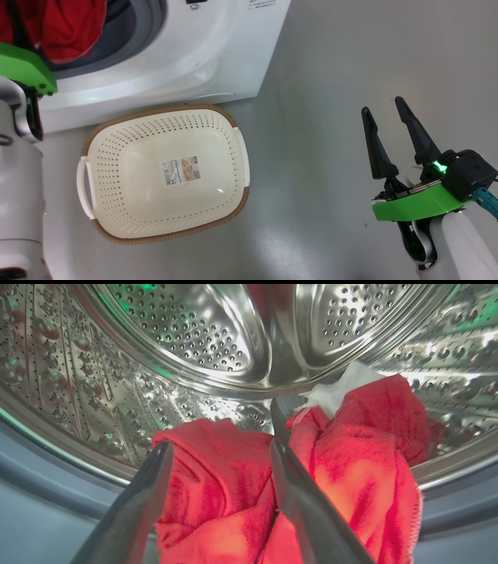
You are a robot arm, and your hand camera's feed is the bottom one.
For this image, determine the depth of the surface at (x=71, y=512). [meters] Answer in a sentence. -> That's 0.140 m.
For this image, determine the depth of the surface at (x=75, y=456). [meters] Answer in a sentence. -> That's 0.163 m.
For this image, determine the depth of the surface at (x=63, y=482). [meters] Answer in a sentence. -> That's 0.147 m.
For this image, determine the depth of the surface at (x=1, y=443). [meters] Answer in a sentence. -> That's 0.126 m.
For this image, determine the depth of the surface at (x=72, y=477). [meters] Answer in a sentence. -> That's 0.152 m.
For this image, determine the depth of the surface at (x=93, y=500). [meters] Answer in a sentence. -> That's 0.155 m.
distance camera the surface at (x=20, y=425)
[meters] Answer in a sentence. -> Its depth is about 0.141 m.
